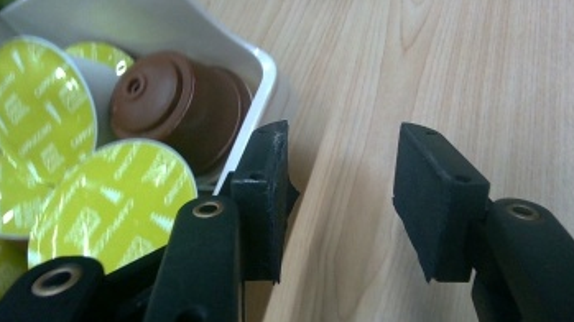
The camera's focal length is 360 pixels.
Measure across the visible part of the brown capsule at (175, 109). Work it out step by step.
Real span ≈ 3.2 cm
Endpoints: (162, 140), (198, 62)
Span in pixels = √((198 - 162)² + (140 - 62)²) = 86 px
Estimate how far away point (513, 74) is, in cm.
14.4
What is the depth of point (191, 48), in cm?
14.9
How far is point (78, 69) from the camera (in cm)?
12.2
